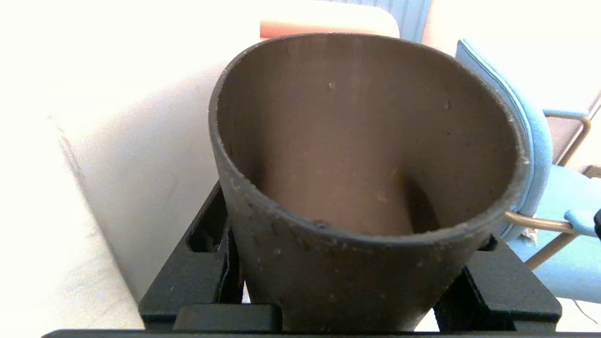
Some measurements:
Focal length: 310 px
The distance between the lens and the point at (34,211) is 7.1 cm.
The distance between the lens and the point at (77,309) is 9.5 cm.
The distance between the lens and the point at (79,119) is 7.0 cm.
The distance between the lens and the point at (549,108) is 86.6 cm.
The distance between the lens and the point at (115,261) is 9.3 cm.
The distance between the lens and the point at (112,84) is 7.6 cm.
